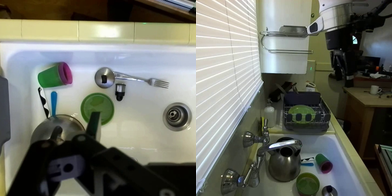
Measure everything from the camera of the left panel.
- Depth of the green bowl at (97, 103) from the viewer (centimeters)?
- About 72.6cm.
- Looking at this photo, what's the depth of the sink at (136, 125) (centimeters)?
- About 76.9cm.
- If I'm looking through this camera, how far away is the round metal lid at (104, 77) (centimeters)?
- About 72.7cm.
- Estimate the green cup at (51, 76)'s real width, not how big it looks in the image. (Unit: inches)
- About 2.8in.
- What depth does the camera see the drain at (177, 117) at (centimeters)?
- About 76.9cm.
